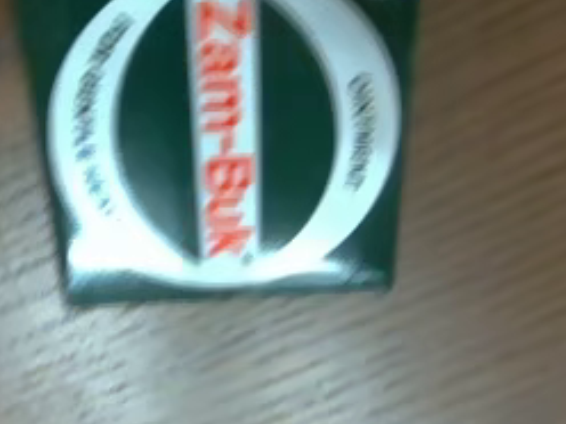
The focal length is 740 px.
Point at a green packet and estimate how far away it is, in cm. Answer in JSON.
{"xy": [215, 44], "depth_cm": 11.3}
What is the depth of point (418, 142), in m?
0.147
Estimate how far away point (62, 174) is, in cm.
12.1
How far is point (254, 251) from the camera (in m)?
0.128
